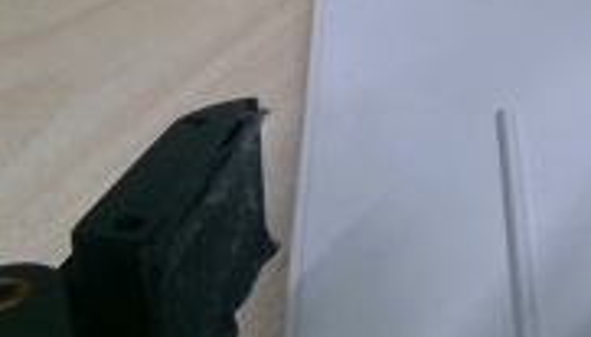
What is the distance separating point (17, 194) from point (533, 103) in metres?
0.102

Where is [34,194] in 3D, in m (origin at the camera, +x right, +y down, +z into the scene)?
(-0.047, 0.004, 0.141)

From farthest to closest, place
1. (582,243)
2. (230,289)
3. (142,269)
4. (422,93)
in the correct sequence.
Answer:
(422,93), (582,243), (230,289), (142,269)

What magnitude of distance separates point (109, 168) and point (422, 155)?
0.197 ft

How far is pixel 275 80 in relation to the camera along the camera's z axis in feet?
0.511

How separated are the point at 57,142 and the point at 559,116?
0.331 feet

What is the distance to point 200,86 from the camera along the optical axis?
0.154 meters

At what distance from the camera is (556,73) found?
148mm

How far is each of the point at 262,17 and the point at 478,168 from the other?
61mm

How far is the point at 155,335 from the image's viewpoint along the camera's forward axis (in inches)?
2.82

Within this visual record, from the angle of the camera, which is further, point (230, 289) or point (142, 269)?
point (230, 289)

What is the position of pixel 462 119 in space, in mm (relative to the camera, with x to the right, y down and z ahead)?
(34, -10, 143)

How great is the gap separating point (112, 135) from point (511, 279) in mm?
82

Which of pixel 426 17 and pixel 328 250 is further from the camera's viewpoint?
pixel 426 17

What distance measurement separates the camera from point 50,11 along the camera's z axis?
16.3 cm

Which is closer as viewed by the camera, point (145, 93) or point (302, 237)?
point (302, 237)

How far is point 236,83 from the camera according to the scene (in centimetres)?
15.5

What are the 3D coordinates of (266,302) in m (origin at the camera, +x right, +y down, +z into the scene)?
(-0.004, 0.024, 0.131)

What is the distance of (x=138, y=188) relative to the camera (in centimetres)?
7.9

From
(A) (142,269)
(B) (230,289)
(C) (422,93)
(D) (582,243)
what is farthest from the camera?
(C) (422,93)

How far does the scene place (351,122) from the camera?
14.3 centimetres

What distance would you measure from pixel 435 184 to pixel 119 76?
69 mm

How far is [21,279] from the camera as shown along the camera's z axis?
72 mm
